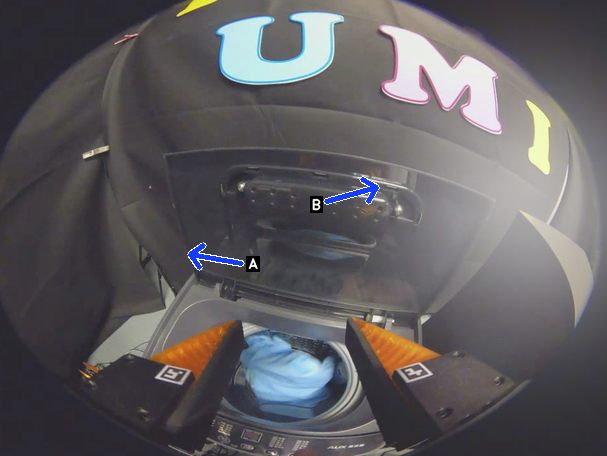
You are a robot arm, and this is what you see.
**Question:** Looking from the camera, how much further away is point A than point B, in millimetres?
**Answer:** ~102 millimetres

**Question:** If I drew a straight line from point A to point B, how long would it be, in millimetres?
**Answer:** ~267 millimetres

